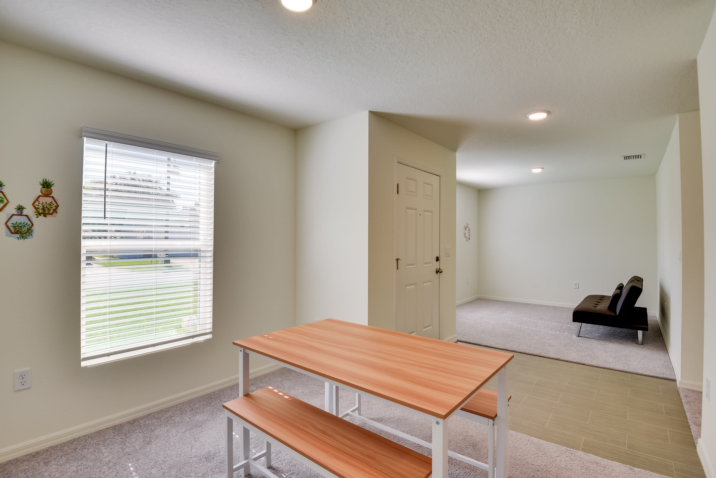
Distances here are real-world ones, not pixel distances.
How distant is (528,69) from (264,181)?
2.39m

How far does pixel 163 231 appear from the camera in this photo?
275 centimetres

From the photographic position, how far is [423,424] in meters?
2.48

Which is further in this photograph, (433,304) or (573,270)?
(573,270)

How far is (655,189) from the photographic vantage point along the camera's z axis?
5941 mm

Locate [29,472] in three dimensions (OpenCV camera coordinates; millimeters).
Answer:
(-1819, 1294, 1966)

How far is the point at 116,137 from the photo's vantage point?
2453 mm

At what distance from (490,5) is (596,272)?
20.8ft

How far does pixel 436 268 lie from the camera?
415 cm

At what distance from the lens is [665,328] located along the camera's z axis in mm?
4414

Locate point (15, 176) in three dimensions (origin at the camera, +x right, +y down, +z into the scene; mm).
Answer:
(-2043, -376, 2117)

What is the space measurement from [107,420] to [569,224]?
7.36 meters

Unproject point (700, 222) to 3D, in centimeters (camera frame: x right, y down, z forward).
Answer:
(292, -14, 303)

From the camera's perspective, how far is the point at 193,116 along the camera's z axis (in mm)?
2920

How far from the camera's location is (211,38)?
2025mm

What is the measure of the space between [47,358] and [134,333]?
480mm

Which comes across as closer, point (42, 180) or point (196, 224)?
point (42, 180)

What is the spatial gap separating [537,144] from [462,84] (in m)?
2.04

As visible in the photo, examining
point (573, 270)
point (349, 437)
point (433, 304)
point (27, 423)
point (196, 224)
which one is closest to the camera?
point (349, 437)

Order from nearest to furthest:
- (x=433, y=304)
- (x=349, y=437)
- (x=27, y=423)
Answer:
(x=349, y=437) → (x=27, y=423) → (x=433, y=304)

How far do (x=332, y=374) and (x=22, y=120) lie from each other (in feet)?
7.83

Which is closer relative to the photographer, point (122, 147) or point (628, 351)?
point (122, 147)

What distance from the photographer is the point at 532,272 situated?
7.18 metres
